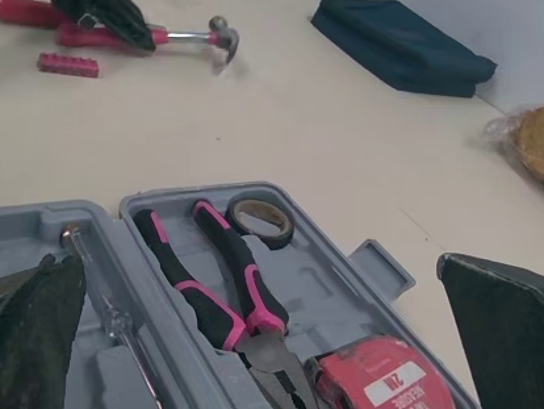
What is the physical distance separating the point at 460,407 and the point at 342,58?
557 millimetres

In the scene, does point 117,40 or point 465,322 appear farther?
point 117,40

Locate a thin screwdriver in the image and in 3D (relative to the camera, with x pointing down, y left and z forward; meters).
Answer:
(130, 349), at (0.065, 0.064, 0.228)

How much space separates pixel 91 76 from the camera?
439 millimetres

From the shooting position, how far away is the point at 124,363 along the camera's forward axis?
8.52 inches

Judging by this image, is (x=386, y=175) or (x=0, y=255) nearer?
(x=0, y=255)

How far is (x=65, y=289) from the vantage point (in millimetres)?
89

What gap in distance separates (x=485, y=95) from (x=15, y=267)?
730 millimetres

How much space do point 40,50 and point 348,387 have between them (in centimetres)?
38.4

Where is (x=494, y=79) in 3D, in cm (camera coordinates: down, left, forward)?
(-18.1, -32.1, 78.3)

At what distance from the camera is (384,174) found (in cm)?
49.0

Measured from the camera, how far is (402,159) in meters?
0.530

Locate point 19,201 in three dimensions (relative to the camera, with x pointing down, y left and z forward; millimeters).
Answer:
(-2, 146, 290)

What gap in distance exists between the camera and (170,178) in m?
0.362

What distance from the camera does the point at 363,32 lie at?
0.737m

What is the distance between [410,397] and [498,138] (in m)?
0.459

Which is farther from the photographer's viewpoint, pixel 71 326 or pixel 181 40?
pixel 181 40

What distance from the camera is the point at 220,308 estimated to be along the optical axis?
0.841 feet
